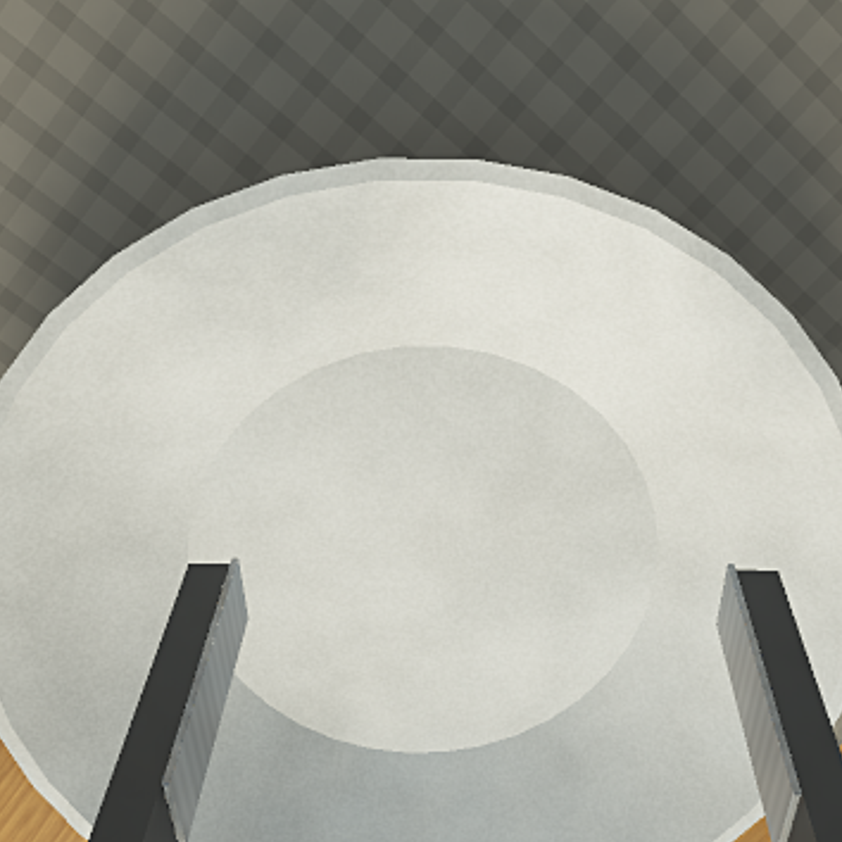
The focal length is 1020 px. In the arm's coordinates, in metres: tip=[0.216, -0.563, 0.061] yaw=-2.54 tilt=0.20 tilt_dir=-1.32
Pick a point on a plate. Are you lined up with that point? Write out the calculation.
Plate: pixel (417, 543)
Where the gripper would land: (468, 479)
Gap right in the image ≈ -0.009 m
Gap up in the image ≈ -0.013 m
Image right, in the arm's axes = (cos(yaw), sin(yaw)) = (cos(-2.54), sin(-2.54)) = (-0.824, -0.566)
Image up, in the arm's axes = (-sin(yaw), cos(yaw)) = (0.566, -0.824)
Move = gap right * image right + gap up * image up = -0.009 * (-0.824, -0.566) + (-0.013) * (0.566, -0.824) = (0.000, 0.016) m
Goal = tip + move = (0.216, -0.563) + (0.000, 0.016) = (0.216, -0.547) m
Length of the move = sqrt(0.000^2 + 0.016^2) = 0.016 m
Lined up (within 0.02 m)? 0.016 < 0.02, so yes
